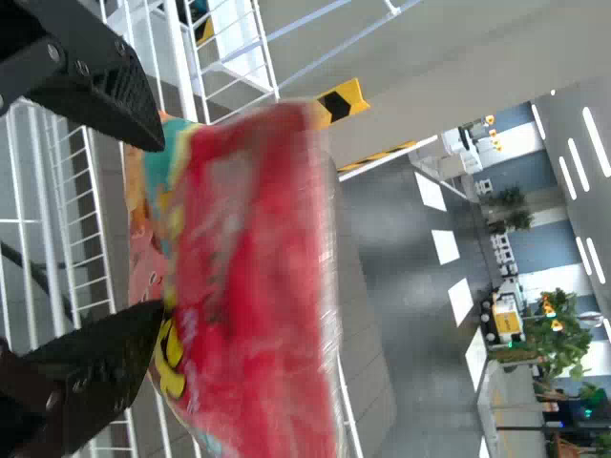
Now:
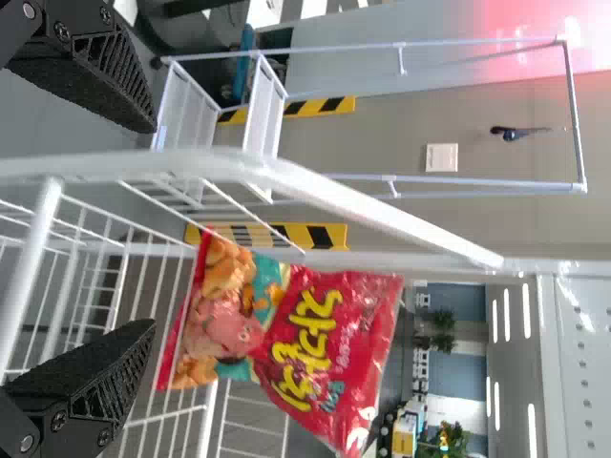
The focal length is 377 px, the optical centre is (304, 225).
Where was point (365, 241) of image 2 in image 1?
[382, 86]
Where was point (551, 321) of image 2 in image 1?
out of view
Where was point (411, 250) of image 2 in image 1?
[435, 72]
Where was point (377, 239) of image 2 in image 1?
[394, 78]
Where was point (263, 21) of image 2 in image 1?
out of view
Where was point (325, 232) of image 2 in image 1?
[338, 96]
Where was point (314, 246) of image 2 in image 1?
[333, 118]
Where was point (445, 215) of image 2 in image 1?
[459, 14]
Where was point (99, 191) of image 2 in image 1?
hidden
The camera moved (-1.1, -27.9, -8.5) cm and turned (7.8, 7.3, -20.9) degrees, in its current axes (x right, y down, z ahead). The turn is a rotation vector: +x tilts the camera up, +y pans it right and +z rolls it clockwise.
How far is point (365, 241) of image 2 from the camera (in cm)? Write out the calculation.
In image 1: (382, 86)
Lens distortion: small
Corrected for the turn = (382, 86) rotated by (-7.8, -7.3, 20.9) degrees = (365, 169)
Disparity in y = 169 - 241 = -72 px
Pixels from centre = 169 - 225 = -56 px
Depth = (focal length × move down - pixels from centre × move ahead) / disparity = (377 × (-27.9) - (-56) × (-8.5)) / (-72) = (-10518.3 - 476) / (-72) = -10994.3 / (-72) = 152.7 cm
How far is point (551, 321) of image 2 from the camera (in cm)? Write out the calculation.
In image 1: out of view, so can't triangulate
Depth ≈ 35.1 cm
